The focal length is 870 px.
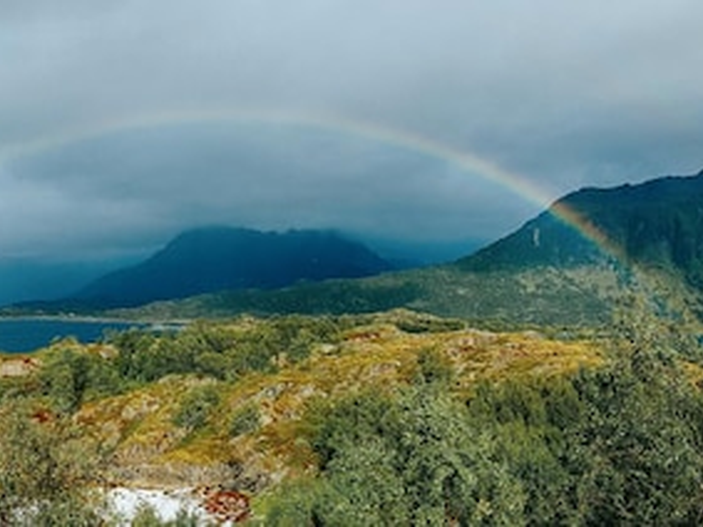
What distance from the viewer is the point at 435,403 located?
53864mm

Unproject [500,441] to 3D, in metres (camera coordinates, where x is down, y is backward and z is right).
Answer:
(16.14, -80.46, 13.40)

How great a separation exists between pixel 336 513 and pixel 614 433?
19236 millimetres

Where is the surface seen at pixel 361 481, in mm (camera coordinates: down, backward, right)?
(13391, -53846, 526)

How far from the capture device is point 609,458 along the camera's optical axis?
5234cm

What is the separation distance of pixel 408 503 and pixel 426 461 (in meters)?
2.67

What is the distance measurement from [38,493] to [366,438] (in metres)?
34.7

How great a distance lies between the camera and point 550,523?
60.8 meters

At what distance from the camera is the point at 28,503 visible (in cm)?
4216

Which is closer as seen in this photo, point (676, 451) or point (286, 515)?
point (676, 451)

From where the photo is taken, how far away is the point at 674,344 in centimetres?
4929

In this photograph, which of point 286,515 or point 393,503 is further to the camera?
point 286,515

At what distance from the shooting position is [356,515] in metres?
49.7

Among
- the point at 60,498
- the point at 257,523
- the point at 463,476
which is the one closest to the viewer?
the point at 60,498

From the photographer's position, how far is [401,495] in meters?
49.9

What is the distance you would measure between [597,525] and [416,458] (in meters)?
13.1

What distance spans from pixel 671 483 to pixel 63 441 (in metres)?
33.2

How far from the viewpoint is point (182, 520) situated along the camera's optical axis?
54.2 meters

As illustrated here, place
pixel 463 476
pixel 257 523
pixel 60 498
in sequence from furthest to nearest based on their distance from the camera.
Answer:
1. pixel 257 523
2. pixel 463 476
3. pixel 60 498

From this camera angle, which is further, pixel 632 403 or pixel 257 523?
pixel 257 523

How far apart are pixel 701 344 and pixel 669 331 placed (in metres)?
2.83

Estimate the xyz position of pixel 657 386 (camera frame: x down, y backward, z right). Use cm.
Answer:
(682, -4986, 1687)

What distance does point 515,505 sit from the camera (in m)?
54.3
